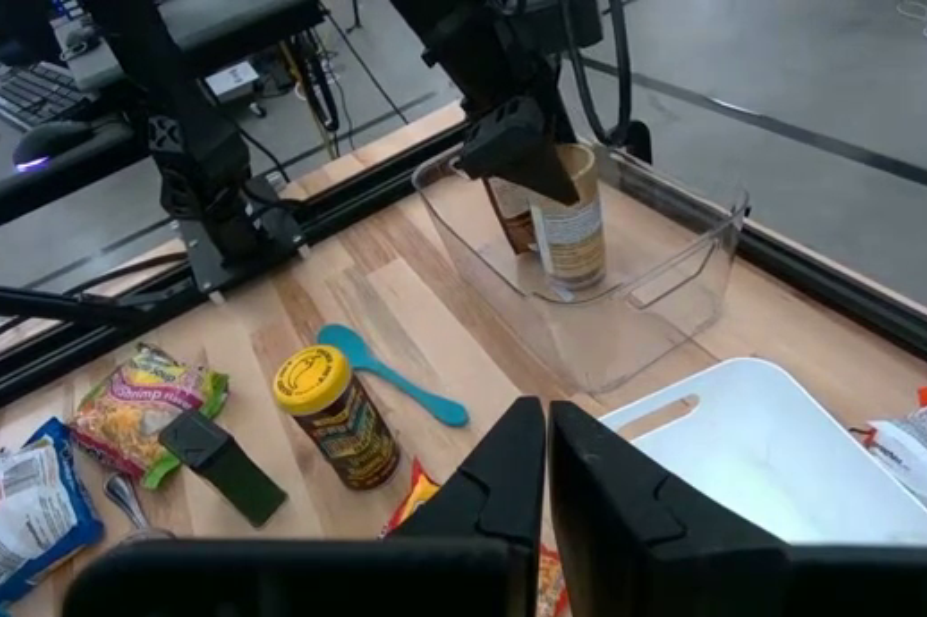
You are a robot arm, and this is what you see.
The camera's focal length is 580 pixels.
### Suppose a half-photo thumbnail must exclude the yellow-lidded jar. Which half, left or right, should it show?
right

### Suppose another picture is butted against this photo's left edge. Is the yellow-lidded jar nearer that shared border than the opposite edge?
yes

